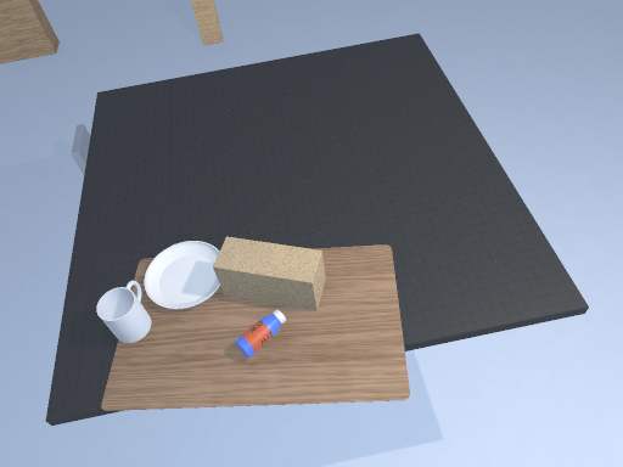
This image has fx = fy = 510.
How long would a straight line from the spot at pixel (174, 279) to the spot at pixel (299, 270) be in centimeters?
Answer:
31.8cm
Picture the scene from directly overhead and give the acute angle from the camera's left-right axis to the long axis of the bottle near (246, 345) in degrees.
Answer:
45 deg
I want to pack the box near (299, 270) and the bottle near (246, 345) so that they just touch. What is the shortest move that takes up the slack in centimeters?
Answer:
2.6cm
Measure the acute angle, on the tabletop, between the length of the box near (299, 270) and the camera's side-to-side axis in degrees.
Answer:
14 deg
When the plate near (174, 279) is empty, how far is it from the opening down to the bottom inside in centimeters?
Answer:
2.1cm
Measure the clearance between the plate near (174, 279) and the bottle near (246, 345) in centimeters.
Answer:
12.3cm
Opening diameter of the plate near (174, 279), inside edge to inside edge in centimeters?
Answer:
17.4cm
